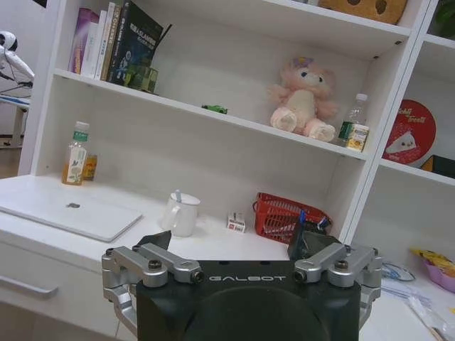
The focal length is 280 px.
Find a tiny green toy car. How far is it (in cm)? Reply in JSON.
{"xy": [213, 108], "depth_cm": 85.8}
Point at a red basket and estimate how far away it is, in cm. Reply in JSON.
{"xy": [288, 217], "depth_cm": 87.8}
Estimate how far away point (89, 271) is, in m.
0.529
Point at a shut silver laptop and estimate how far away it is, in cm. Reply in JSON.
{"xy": [68, 209], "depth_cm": 67.5}
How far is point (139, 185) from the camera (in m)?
1.102
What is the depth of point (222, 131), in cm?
104.5
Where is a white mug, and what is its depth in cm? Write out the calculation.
Location: (180, 213)
Edges: (165, 208), (196, 220)
Size in pixels = sqrt((196 - 165)^2 + (220 - 208)^2) = 33 px
True size ≈ 8.9 cm
Distance = focal length * true size / size in pixels = 280 * 8.9 / 33 = 75.5 cm
